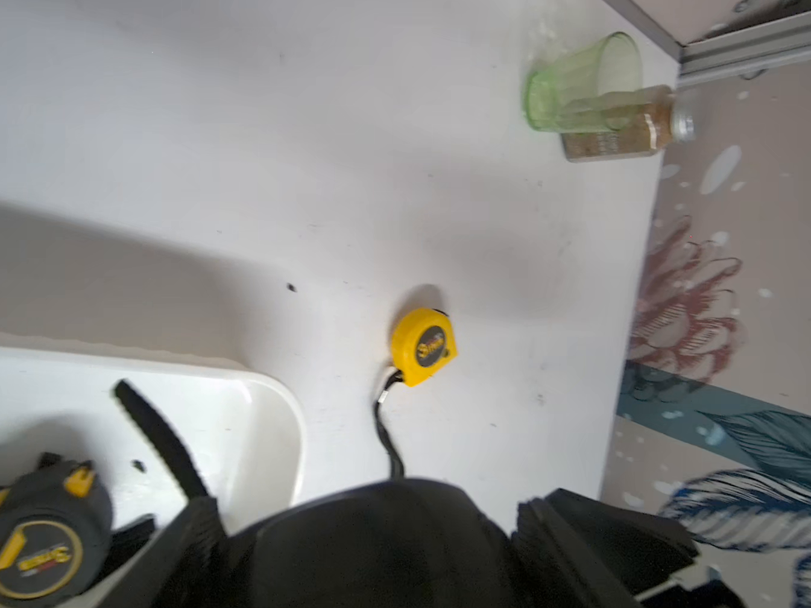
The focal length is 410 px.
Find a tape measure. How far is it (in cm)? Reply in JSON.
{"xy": [22, 538], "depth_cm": 19.7}
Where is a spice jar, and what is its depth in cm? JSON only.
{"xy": [649, 118], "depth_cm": 36.6}
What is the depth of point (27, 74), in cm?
20.7
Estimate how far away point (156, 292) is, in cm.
25.2
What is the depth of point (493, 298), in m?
0.418
